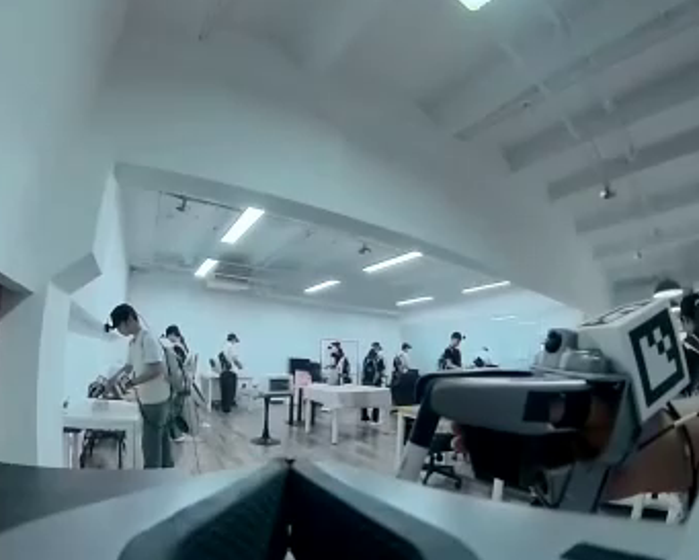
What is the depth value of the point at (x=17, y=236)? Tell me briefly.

Roughly 0.64 meters.

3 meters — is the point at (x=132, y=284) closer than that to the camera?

Nope.

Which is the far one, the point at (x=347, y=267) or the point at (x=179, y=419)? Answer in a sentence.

I'd go with the point at (x=347, y=267).

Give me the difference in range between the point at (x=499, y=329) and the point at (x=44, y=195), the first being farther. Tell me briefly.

Roughly 4.12 meters.

